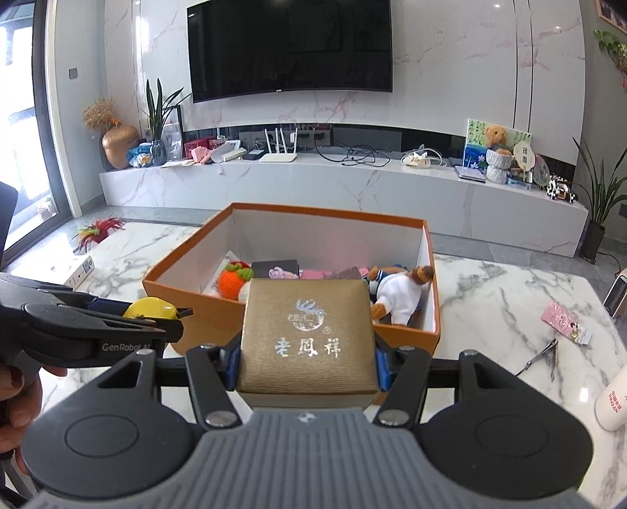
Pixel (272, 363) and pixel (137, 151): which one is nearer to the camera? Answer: pixel (272, 363)
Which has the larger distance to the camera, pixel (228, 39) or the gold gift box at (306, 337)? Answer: pixel (228, 39)
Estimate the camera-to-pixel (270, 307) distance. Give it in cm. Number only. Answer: 12
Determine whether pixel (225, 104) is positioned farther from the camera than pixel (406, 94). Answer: yes
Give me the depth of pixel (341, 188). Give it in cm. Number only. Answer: 145
